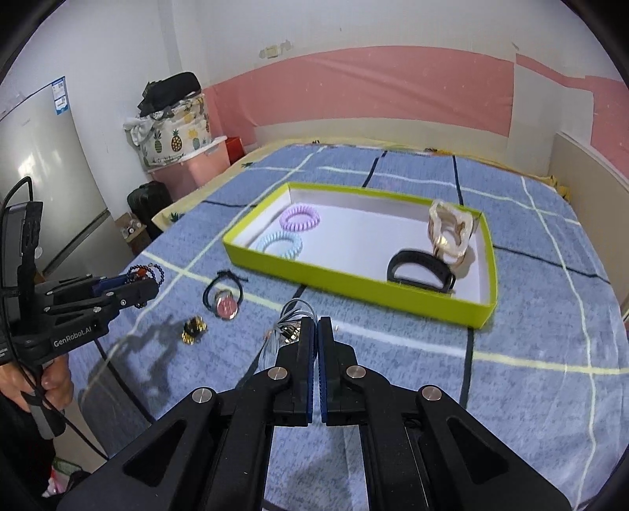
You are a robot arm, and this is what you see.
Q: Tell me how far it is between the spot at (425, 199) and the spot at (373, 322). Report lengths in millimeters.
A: 173 mm.
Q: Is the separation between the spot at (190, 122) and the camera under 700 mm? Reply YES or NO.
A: NO.
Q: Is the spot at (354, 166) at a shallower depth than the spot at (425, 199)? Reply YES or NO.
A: NO.
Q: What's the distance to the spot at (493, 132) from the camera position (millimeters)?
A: 897 mm.
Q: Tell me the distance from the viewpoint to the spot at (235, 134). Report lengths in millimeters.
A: 1717 mm.
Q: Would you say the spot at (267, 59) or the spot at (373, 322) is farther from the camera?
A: The spot at (267, 59).
